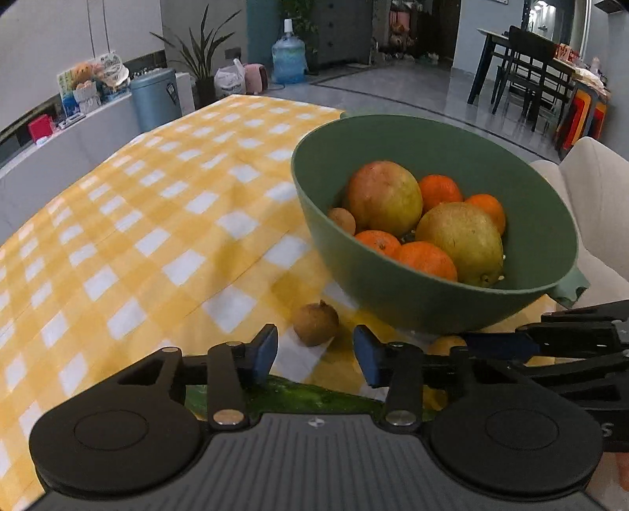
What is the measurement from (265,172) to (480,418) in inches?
12.03

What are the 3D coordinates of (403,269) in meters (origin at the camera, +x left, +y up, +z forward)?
(-0.035, -0.002, 0.113)

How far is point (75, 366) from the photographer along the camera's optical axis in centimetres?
15.0

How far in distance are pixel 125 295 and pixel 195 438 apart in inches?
7.55

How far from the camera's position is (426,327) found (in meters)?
0.151

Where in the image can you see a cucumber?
(315, 395)

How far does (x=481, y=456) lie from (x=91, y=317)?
0.823 feet

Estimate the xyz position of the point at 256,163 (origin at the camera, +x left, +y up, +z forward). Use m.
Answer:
(0.069, 0.116, 0.323)

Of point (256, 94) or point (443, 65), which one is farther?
point (443, 65)

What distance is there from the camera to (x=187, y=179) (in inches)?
12.03

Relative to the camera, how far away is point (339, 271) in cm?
15.6

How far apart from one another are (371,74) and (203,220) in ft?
9.667

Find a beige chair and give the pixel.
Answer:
(589, 189)

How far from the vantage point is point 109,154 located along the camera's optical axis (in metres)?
1.198

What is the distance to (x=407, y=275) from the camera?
4.51 inches

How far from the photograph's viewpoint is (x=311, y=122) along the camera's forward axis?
1.351 feet

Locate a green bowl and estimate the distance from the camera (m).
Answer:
(393, 298), 0.136 m

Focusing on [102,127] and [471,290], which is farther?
[102,127]

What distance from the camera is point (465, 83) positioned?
2802 millimetres

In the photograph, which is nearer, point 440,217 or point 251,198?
point 440,217
